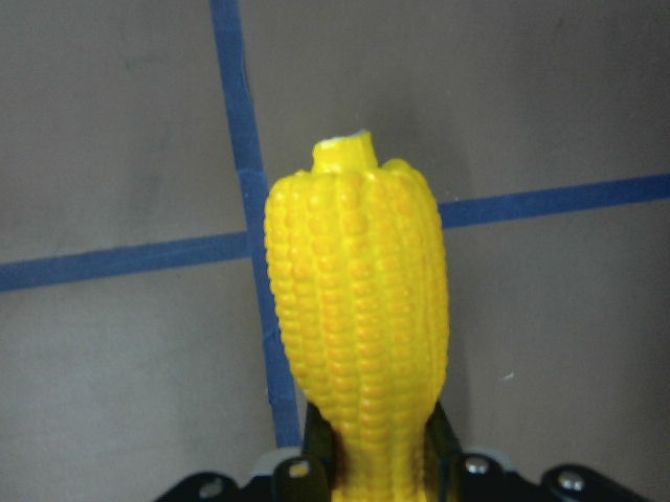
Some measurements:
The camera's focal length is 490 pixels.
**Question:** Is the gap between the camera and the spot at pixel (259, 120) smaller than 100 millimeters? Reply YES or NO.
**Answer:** NO.

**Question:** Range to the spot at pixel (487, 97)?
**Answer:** The spot at pixel (487, 97) has a depth from the camera of 184 millimeters.

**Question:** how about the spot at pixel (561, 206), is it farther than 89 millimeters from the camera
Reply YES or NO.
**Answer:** YES.

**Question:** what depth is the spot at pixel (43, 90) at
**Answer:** The depth of the spot at pixel (43, 90) is 169 millimeters.

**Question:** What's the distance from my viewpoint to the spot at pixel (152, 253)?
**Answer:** Along the camera's viewing axis, the spot at pixel (152, 253) is 179 millimeters out.

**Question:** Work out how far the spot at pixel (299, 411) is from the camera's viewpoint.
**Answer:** The estimated depth of the spot at pixel (299, 411) from the camera is 191 millimeters.

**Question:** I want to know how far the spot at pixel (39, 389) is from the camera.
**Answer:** The range from the camera to the spot at pixel (39, 389) is 180 millimeters.

